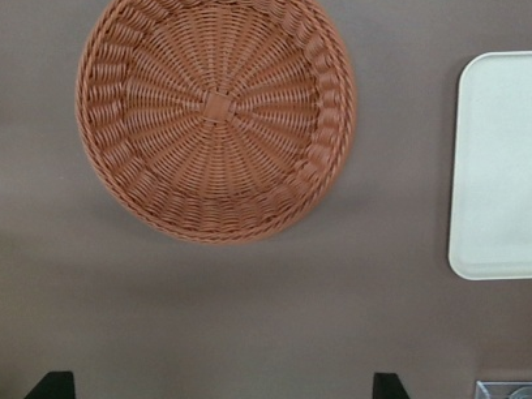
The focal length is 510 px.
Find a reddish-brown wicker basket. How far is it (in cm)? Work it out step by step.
Pixel: (217, 86)
Endpoints: (77, 99), (354, 99)
Size in pixels = 354 - 77 = 277 px
Real size ≈ 28.7 cm
Depth = focal length · real size / size in pixels = 510 · 28.7 / 277 = 52.8 cm
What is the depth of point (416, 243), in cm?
61.8
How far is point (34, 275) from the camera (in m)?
0.644
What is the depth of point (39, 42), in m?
0.566
